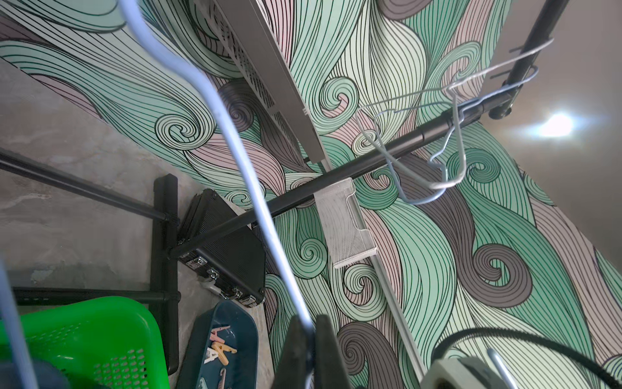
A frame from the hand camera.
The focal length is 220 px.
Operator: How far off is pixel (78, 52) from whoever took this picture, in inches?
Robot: Somewhere near 15.2 inches.
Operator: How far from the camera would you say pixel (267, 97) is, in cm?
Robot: 38.1 centimeters from the camera.
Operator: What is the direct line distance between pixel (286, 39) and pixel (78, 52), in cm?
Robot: Roughly 37.9 centimeters in a straight line.
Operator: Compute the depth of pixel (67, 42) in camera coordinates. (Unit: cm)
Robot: 37.3 centimeters from the camera.
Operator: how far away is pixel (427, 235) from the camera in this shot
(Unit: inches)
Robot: Close to 29.5 inches.
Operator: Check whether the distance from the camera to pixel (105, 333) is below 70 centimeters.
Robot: Yep
